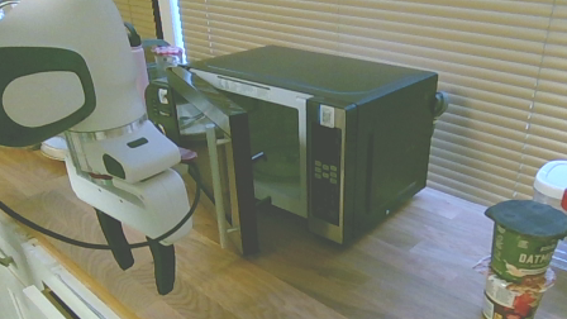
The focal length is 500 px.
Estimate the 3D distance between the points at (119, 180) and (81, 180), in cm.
11.8
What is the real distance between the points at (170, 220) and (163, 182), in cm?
4.0
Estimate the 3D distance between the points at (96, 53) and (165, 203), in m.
0.153
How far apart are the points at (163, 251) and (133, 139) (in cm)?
13.5
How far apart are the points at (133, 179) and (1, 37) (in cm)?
15.6
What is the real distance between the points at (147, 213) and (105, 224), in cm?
13.4
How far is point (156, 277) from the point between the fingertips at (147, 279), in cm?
5.4
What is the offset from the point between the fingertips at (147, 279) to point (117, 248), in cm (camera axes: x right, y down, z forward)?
-3.8, -3.9, -0.3
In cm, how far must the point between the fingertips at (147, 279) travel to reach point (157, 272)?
6.5
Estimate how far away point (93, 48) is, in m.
0.466
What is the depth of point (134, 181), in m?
0.496
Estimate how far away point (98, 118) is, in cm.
49.7
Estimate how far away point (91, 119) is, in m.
0.495
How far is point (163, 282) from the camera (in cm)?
60.9
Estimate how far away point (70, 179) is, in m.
0.623
